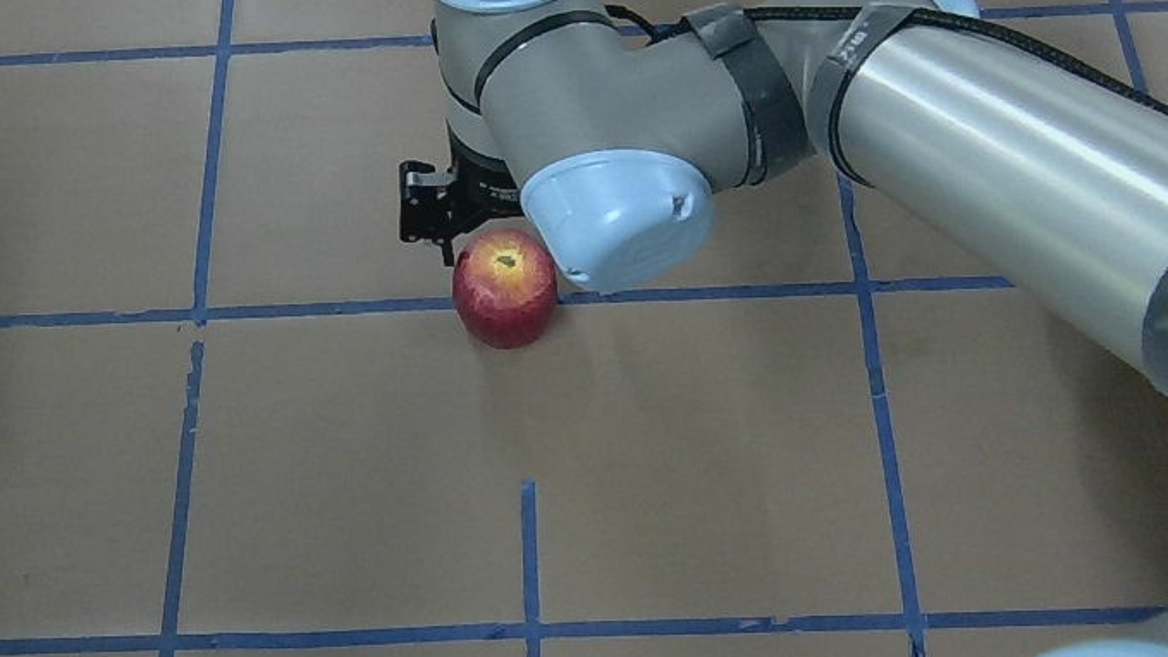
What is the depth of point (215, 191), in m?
0.940
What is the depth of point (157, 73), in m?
0.990
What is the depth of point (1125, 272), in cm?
36.9
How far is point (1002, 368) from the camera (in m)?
0.838
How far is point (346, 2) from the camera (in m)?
1.000
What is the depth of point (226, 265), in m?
0.909
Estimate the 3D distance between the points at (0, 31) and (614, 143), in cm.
70.4
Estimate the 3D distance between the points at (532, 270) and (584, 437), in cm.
12.3
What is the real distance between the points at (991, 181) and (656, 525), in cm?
43.2
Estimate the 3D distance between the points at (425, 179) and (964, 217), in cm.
37.3
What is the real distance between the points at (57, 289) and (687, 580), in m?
0.510
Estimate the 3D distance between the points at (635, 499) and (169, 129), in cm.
47.5
